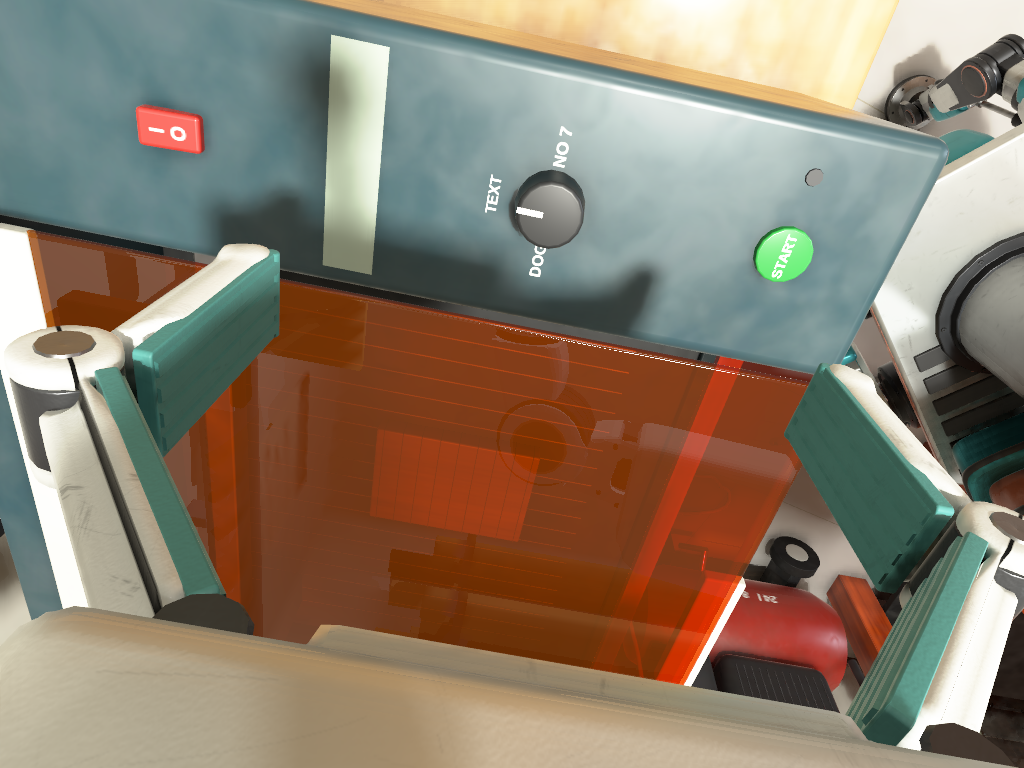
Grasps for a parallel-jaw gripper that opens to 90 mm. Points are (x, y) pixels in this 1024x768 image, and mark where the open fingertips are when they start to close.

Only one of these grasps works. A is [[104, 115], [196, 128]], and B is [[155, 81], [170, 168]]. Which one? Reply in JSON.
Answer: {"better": "B", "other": "slips"}

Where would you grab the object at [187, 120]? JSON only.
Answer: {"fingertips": [[172, 85], [173, 168]]}

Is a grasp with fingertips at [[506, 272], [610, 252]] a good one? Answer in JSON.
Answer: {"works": false, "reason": "slips"}

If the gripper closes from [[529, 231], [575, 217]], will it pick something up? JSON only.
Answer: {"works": false, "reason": "too_narrow"}

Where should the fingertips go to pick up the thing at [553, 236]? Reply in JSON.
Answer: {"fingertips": [[494, 209], [606, 205]]}

